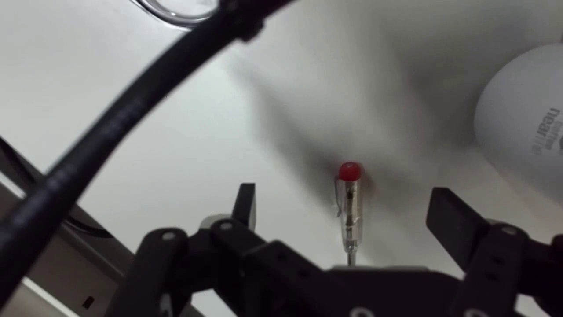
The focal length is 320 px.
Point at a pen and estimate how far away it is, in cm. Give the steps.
Position in the image: (352, 211)
Edges: (337, 214), (362, 214)
Apparent size = 362 - 337 = 25 px
True size ~ 1.9 cm
Depth = focal length * true size / apparent size = 320 * 1.9 / 25 = 24.3 cm
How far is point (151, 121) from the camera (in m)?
0.235
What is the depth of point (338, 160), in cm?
24.2
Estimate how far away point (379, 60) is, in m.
0.214
